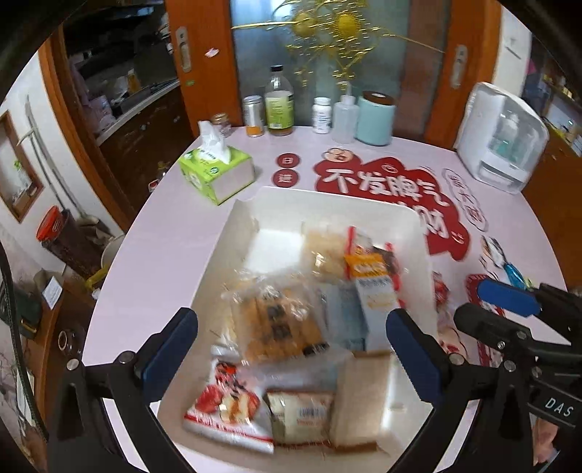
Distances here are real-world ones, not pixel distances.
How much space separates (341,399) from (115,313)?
13.00 inches

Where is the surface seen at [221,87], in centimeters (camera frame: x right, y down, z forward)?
(-18.7, -43.5, 48.2)

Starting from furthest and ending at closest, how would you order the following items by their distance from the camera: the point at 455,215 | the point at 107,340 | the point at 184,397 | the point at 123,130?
the point at 123,130 → the point at 455,215 → the point at 107,340 → the point at 184,397

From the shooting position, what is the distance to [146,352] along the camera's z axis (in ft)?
0.209

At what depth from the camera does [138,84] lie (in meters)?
0.932

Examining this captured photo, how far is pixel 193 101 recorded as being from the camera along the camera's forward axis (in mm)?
527

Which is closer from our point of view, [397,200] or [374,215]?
[374,215]

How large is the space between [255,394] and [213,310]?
0.100 metres

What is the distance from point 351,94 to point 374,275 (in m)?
0.516

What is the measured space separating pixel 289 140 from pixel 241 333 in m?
0.462

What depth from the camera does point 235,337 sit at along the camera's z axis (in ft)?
0.733

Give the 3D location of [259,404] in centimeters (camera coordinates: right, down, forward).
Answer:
(-2.6, 13.9, 16.0)

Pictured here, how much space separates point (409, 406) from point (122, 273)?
0.437 meters

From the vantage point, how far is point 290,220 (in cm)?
30.7

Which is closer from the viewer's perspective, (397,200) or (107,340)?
(107,340)

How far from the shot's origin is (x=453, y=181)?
430 millimetres

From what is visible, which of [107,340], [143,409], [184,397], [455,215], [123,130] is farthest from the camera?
[123,130]

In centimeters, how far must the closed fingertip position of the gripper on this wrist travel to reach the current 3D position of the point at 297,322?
6.8

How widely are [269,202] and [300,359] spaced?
0.197 meters

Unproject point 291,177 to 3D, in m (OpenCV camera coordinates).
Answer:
(0.003, -0.132, 0.416)

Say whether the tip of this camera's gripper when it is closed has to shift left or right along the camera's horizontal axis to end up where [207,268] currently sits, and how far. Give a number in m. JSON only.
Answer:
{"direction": "left", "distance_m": 0.080}

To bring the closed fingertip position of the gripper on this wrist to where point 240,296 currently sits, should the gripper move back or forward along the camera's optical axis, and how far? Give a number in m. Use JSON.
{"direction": "forward", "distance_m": 0.093}

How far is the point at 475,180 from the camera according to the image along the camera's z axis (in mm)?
443

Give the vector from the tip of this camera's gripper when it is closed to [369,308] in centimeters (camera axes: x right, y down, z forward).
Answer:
(8.1, 2.8, 8.0)

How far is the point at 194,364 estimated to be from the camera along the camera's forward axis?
185 millimetres

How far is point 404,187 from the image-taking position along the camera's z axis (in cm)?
40.2

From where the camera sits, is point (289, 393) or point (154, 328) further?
point (154, 328)
